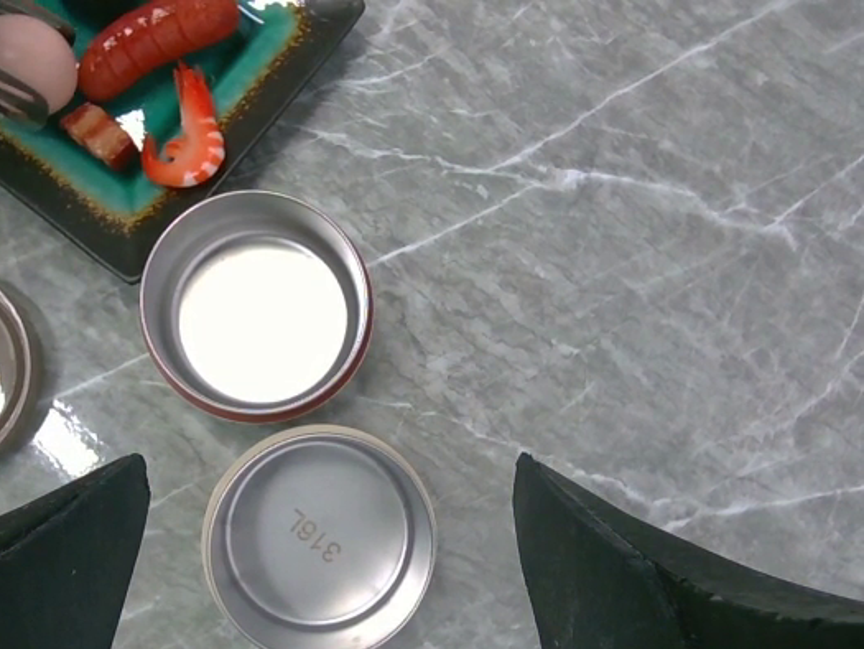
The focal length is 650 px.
Where in the image do you see a plain steel tin, and how far from the camera (in inches)? -> [321, 544], 14.0 inches
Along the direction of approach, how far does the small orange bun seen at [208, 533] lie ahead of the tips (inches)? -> Not visible
Where in the image can you see a red-rimmed tin? -> [255, 313]
Locate the pink egg and estimate the distance from the camera (inches). -> [25, 58], 12.7 inches
